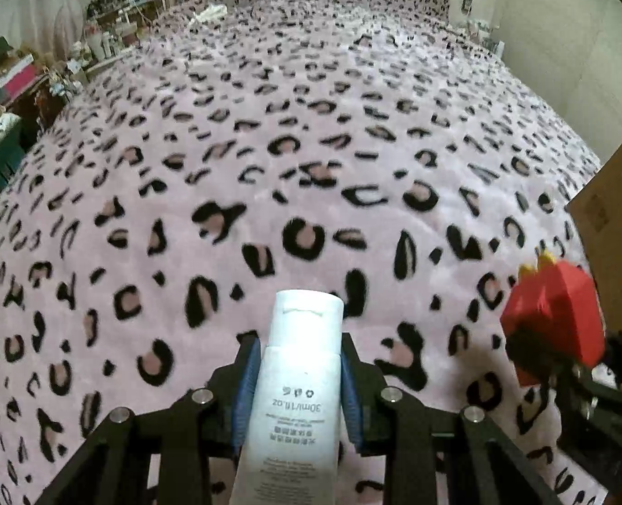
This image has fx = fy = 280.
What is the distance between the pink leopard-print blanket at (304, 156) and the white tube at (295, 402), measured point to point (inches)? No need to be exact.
Straight line: 9 inches.
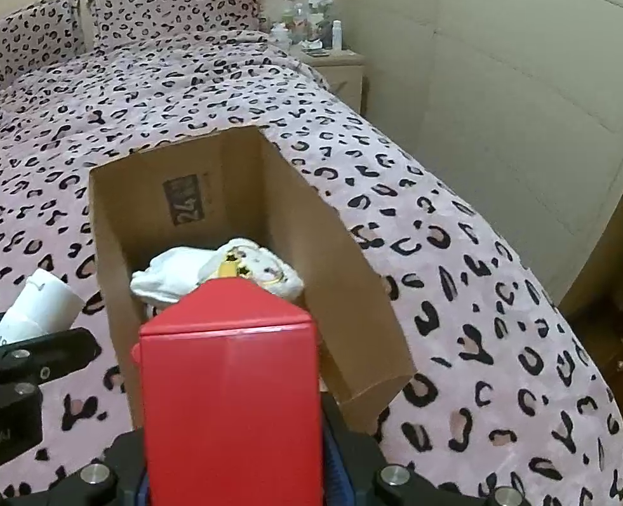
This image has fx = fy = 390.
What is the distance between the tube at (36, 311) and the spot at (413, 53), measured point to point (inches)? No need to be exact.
Straight line: 60 inches.
